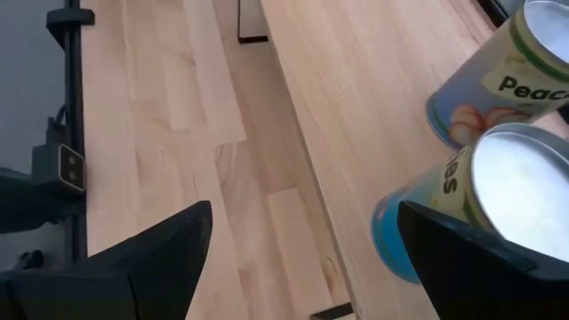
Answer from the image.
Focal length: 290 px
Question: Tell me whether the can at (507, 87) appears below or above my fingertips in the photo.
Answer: The can at (507, 87) appears above the fingertips in the photo.

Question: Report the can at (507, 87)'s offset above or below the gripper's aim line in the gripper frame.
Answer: It's 36 mm up.

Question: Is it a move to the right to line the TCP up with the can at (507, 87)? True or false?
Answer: true

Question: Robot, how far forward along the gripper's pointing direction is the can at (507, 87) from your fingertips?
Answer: 90 mm in the pointing direction.

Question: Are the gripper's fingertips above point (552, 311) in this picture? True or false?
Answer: True.

